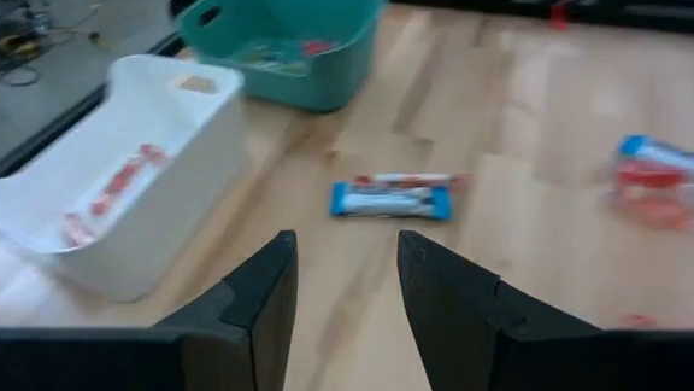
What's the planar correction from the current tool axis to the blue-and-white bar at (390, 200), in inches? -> 2 in right, then 3 in down
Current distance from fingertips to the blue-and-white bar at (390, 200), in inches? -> 8 in
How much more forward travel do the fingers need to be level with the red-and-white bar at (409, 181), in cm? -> 21 cm
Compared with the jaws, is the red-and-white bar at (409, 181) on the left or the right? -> Right
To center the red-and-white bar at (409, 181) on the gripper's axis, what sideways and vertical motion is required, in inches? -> 3 in right, then 2 in down
